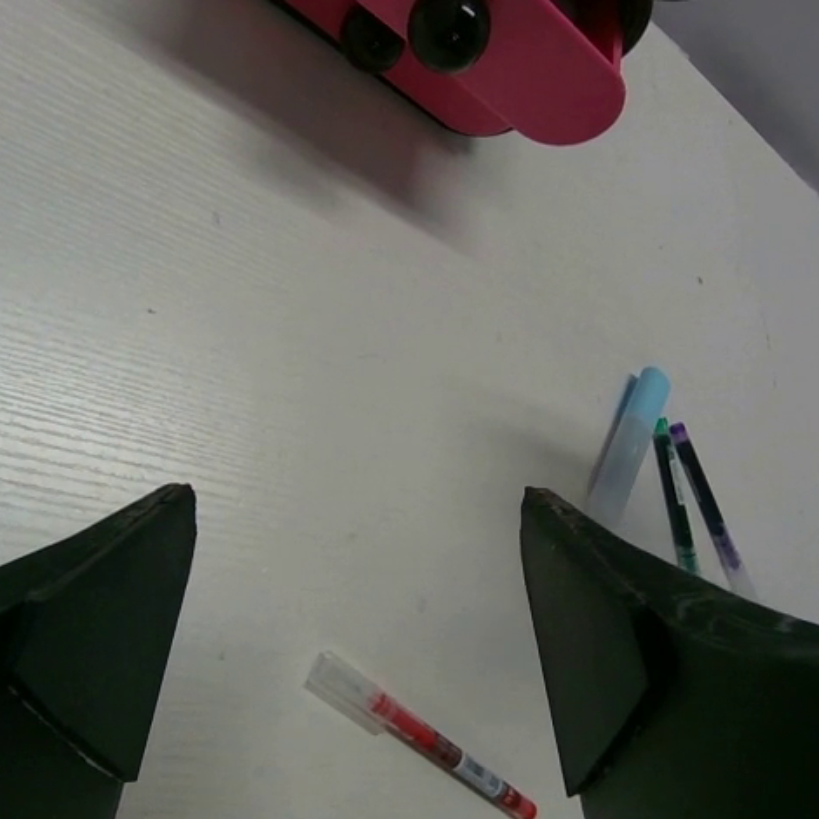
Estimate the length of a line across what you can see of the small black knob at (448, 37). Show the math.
Physical size ≈ 2.9 cm
Edges: (408, 37), (488, 37)
Size in the image = 488 - 408 = 80 px
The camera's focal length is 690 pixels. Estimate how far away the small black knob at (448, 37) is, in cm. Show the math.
Depth = focal length × physical size / size in the image = 690 × 2.9 / 80 = 25.0 cm
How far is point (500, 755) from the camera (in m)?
0.325
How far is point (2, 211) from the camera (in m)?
0.235
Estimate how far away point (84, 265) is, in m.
0.249
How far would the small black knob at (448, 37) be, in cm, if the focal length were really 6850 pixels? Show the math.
Depth = focal length × physical size / size in the image = 6850 × 2.9 / 80 = 248.3 cm
